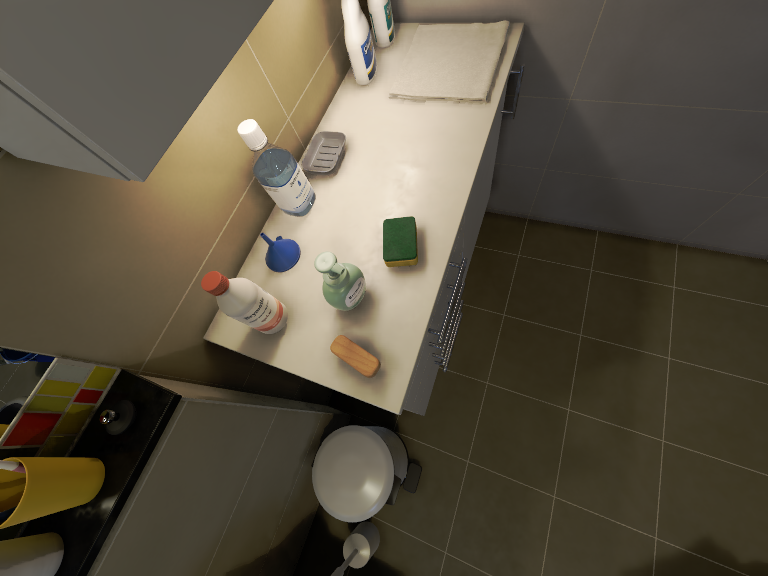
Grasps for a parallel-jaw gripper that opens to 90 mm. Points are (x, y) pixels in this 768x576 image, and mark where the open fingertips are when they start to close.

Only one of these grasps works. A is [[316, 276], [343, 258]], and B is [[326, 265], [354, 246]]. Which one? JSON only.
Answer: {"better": "A", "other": "finger_hits_object"}

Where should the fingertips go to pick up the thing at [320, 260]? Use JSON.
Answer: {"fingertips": [[319, 282], [348, 263]]}

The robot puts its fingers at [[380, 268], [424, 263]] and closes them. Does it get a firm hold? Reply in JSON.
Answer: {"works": false, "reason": "off_balance"}

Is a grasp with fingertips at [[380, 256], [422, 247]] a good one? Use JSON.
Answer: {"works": true}

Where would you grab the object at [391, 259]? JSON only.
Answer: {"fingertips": [[380, 246], [421, 242]]}

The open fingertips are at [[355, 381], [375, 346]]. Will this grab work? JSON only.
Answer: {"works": true}

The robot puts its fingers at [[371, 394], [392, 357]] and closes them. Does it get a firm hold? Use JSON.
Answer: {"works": false, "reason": "slips"}

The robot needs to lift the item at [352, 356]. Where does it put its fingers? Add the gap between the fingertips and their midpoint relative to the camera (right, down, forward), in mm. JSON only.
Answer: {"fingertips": [[348, 371], [367, 345]], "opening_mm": 57, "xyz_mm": [-46, 125, 579]}

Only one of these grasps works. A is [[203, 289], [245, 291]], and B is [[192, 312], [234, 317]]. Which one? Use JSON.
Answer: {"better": "A", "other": "misses"}

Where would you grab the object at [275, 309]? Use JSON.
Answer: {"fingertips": [[211, 306], [226, 270]]}

